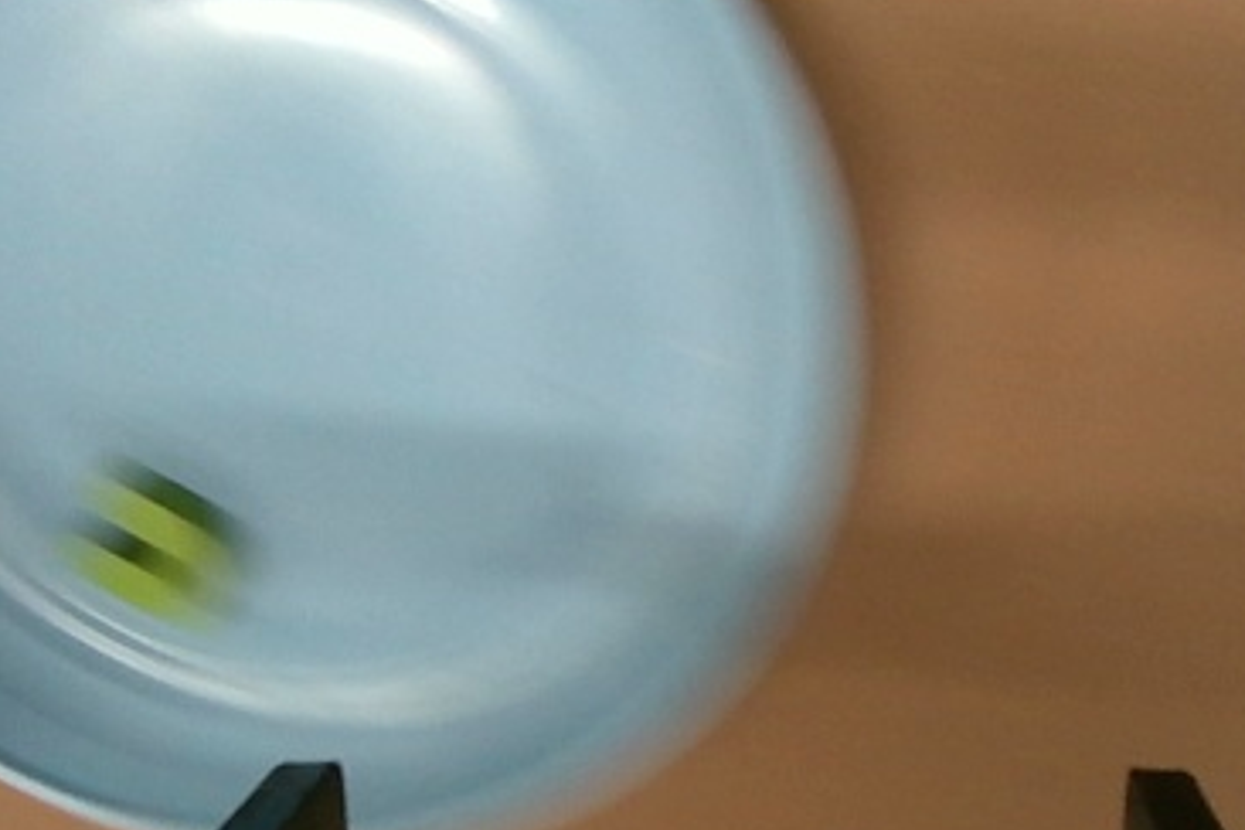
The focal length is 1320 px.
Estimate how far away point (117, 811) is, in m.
0.24
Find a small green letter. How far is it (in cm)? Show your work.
Position in the image: (154, 535)
Edges: (98, 515), (232, 582)
Span in pixels = √((232 - 98)² + (582 - 515)²) = 150 px
Physical span ≈ 2.7 cm
Depth = focal length · physical span / span in pixels = 1320 · 2.7 / 150 = 23.8 cm
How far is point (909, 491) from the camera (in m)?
0.24
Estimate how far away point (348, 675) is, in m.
0.25
